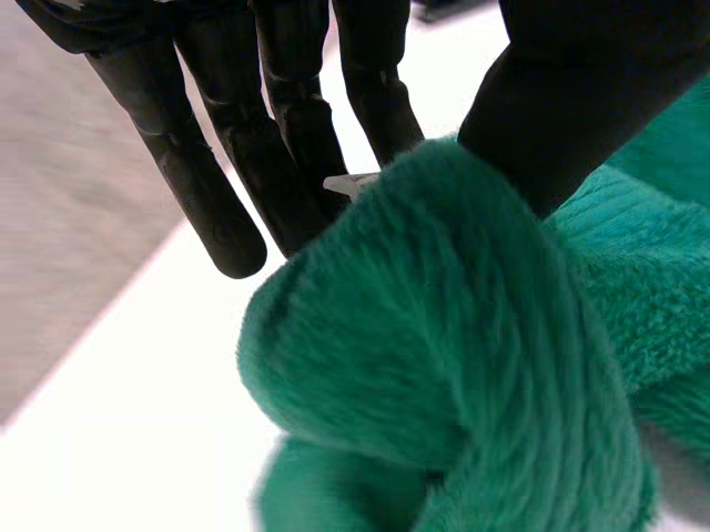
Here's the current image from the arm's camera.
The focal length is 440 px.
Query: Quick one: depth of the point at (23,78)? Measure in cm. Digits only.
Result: 49.3
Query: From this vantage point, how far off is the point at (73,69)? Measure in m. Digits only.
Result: 0.526
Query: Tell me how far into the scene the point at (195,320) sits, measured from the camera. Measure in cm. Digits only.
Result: 45.3
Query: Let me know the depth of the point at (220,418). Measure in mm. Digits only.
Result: 346
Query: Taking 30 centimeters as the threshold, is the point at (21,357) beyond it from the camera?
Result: Yes
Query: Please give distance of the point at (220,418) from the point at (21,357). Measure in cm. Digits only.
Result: 32.6
